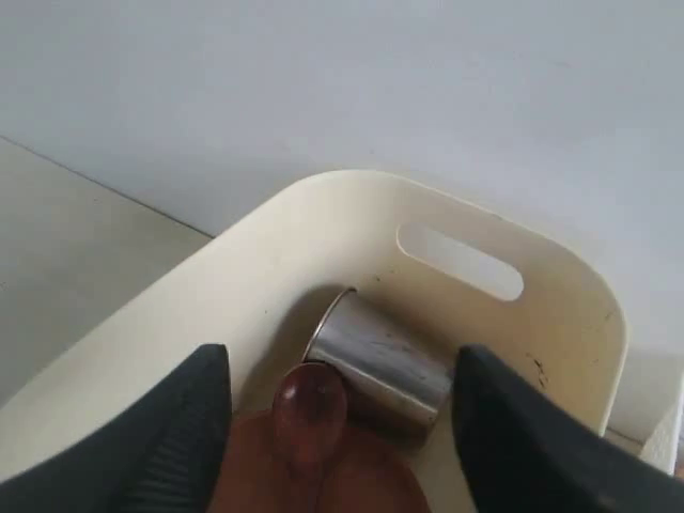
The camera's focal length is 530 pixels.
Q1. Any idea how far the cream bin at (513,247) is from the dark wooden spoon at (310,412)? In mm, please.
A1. distance from the cream bin at (513,247) to the dark wooden spoon at (310,412) is roughly 139 mm

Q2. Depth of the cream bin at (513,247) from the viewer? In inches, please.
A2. Seen from the camera, the cream bin at (513,247) lies at a depth of 11 in.

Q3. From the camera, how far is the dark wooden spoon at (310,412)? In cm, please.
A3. The distance between the lens and the dark wooden spoon at (310,412) is 29 cm.

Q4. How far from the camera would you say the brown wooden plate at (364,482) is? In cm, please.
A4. The distance from the camera to the brown wooden plate at (364,482) is 28 cm.

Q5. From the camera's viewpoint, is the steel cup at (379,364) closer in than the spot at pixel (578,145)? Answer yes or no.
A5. No

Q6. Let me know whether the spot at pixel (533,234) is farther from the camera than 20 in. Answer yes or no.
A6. No

